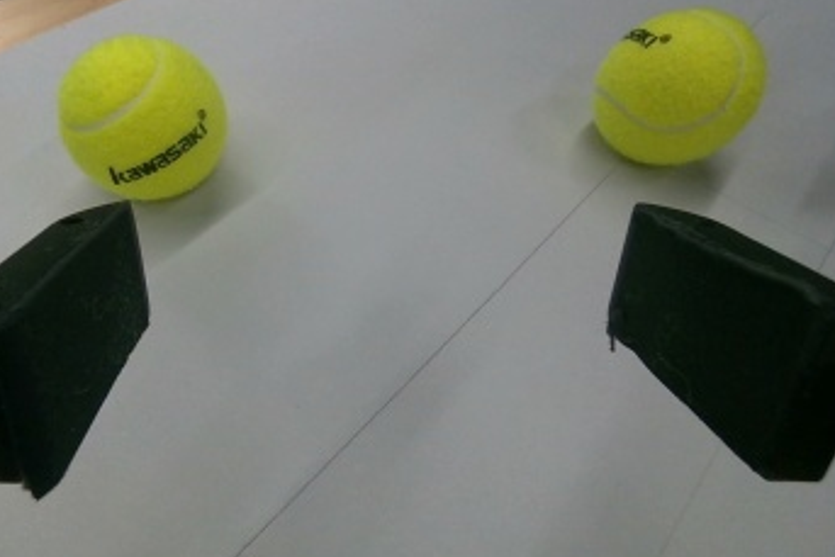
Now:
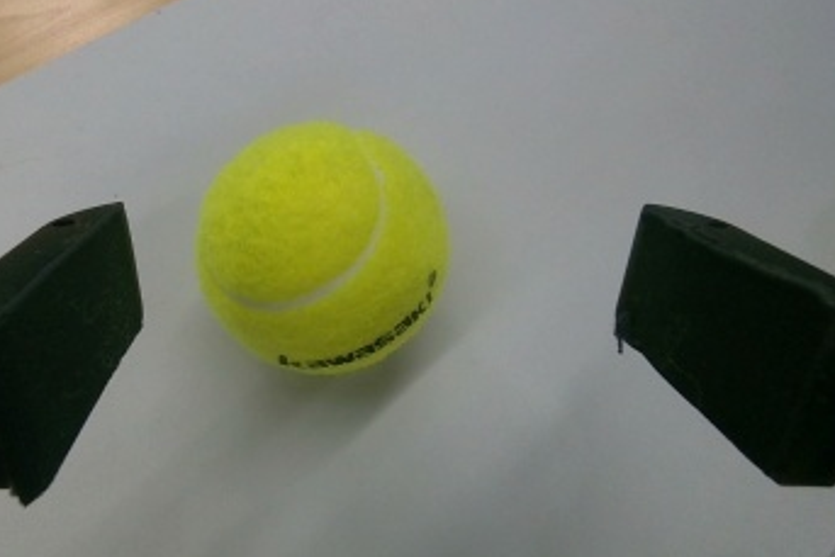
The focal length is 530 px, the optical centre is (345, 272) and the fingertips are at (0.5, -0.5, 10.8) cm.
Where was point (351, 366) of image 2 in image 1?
[157, 175]
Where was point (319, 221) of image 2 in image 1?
[118, 70]
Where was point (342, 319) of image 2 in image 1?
[137, 129]
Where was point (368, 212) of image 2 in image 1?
[150, 66]
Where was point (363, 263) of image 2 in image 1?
[147, 93]
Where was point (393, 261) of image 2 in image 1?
[166, 93]
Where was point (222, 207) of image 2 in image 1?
[67, 77]
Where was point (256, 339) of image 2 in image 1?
[90, 152]
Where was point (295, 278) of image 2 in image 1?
[105, 103]
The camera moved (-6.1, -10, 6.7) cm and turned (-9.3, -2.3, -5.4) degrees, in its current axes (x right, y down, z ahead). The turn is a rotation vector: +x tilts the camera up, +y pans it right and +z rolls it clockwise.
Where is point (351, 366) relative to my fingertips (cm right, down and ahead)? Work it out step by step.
Same point in image 1: (157, 175)
Lens distortion: small
With the camera's turn undone = (157, 175) rotated by (9.3, 2.3, 5.4) degrees = (187, 67)
Disparity in y = 67 - 366 = -299 px
Pixels from centre = 67 - 272 = -205 px
Depth = (focal length * move down - pixels from centre * move ahead) / disparity = (530 * (-10) - (-205) * 6.7) / (-299) = (-5300 - (-1373.5)) / (-299) = -3926.5 / (-299) = 13.1 cm
Right of the camera = (x - centre x) * depth / focal length = (351 - 345) * 13.1 / 530 = 0.1 cm
Down from the camera = (y - centre y) * depth / focal length = (366 - 272) * 13.1 / 530 = 2.3 cm
From the fingertips = (right, down, depth) - fingertips = (0.1, 2.3, 13.1) - (0.5, -0.5, 10.8) = (-0.4, 2.8, 2.3) cm
Would closing now pinch that exact spot? no
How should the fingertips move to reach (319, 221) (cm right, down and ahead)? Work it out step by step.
Same point in image 1: (118, 70)
Lens distortion: small
With the camera's turn undone = (118, 70) rotated by (9.3, 2.3, 5.4) degrees = (151, -53)
Disparity in y = -53 - 221 = -274 px
Pixels from centre = -53 - 272 = -325 px
Depth = (focal length * move down - pixels from centre * move ahead) / disparity = (530 * (-10) - (-325) * 6.7) / (-274) = (-5300 - (-2177.5)) / (-274) = -3122.5 / (-274) = 11.4 cm
Right of the camera = (x - centre x) * depth / focal length = (319 - 345) * 11.4 / 530 = -0.6 cm
Down from the camera = (y - centre y) * depth / focal length = (221 - 272) * 11.4 / 530 = -1.1 cm
From the fingertips = (right, down, depth) - fingertips = (-0.6, -1.1, 11.4) - (0.5, -0.5, 10.8) = (-1.1, -0.6, 0.6) cm
Would closing now pinch that exact spot? maybe
